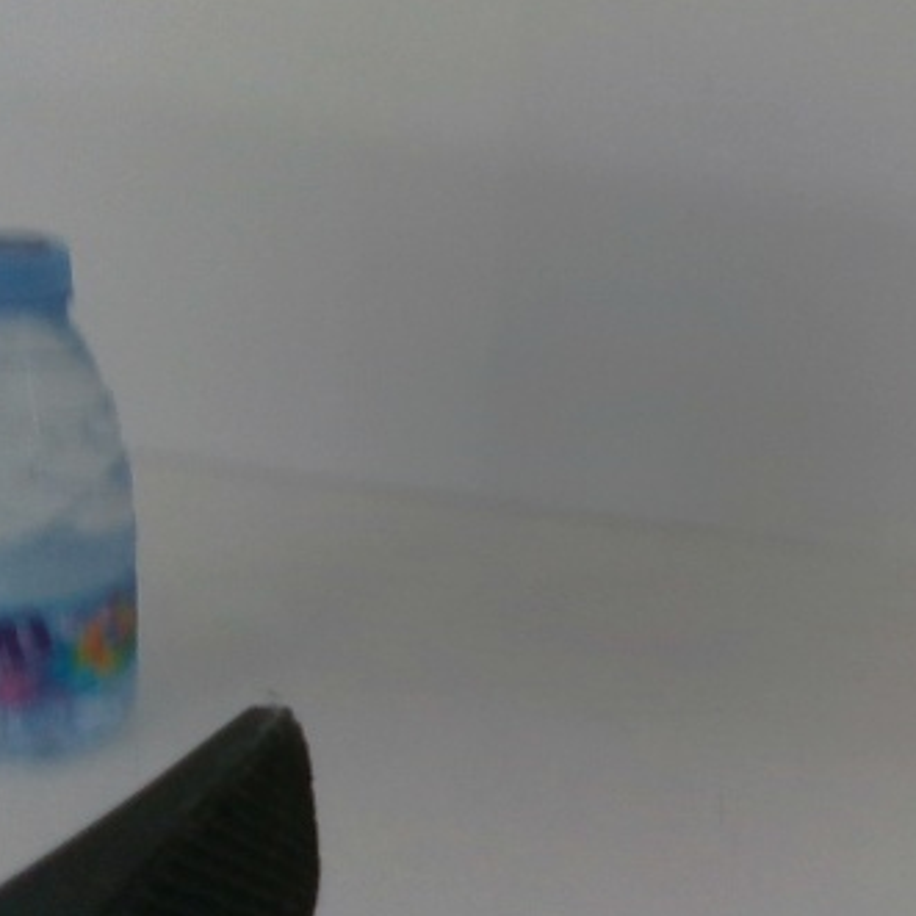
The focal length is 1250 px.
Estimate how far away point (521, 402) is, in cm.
63.9
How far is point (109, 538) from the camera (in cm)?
40.9
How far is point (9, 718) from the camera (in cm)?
40.1
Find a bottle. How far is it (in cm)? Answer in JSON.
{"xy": [26, 532], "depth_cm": 38.4}
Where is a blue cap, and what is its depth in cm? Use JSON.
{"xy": [12, 264], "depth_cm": 36.8}
